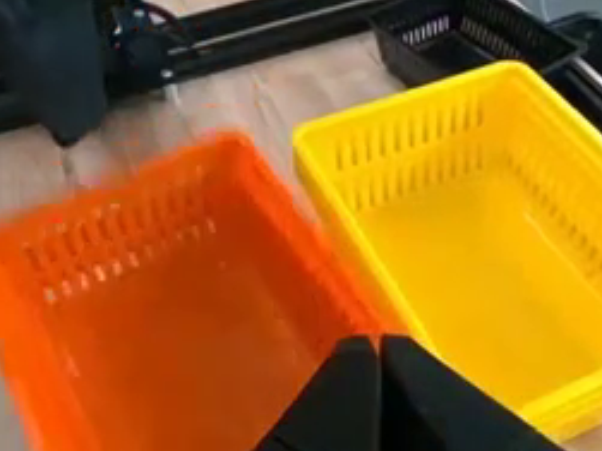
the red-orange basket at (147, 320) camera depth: 35.3 cm
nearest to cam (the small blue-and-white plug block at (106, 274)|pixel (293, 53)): no small blue-and-white plug block in view
